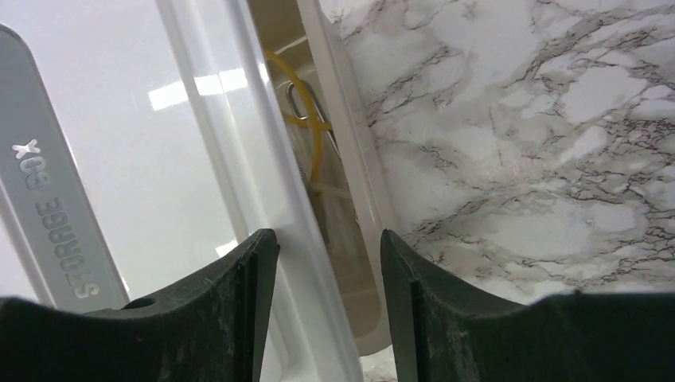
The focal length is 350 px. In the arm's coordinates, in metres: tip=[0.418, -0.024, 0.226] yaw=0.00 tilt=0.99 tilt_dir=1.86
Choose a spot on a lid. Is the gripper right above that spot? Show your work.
Lid: pixel (146, 114)
Going straight down, the gripper lands at: (421, 221)
Gap right in the picture ~ -0.069 m
Gap up in the picture ~ 0.053 m
Picture right, in the arm's axes = (cos(yaw), sin(yaw)) = (cos(0.00), sin(0.00)) = (1.000, 0.000)
Picture up, in the arm's axes = (-sin(yaw), cos(yaw)) = (0.000, 1.000)
Move = gap right * picture right + gap up * picture up = -0.069 * (1.000, 0.000) + 0.053 * (0.000, 1.000) = (-0.069, 0.053) m
Goal = tip + move = (0.418, -0.024) + (-0.069, 0.053) = (0.349, 0.029) m
Length of the move = sqrt((-0.069)**2 + 0.053**2) = 0.087 m
Lined up (within 0.02 m)? 0.087 >= 0.02, so no
